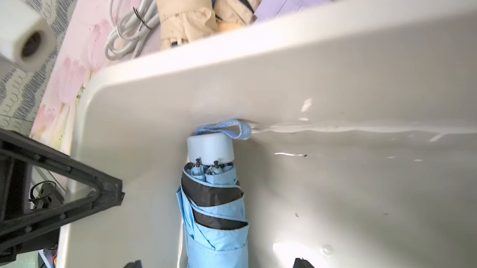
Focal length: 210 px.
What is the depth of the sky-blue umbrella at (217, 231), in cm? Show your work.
True span ≈ 5.5 cm
Edges: (183, 232), (248, 231)
Apparent span = √((248 − 183)² + (232 − 231)²) = 65 px
Distance = focal length × true span / apparent span = 210 × 5.5 / 65 = 17.8 cm
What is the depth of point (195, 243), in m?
0.173
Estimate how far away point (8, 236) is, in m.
0.109
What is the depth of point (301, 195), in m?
0.203
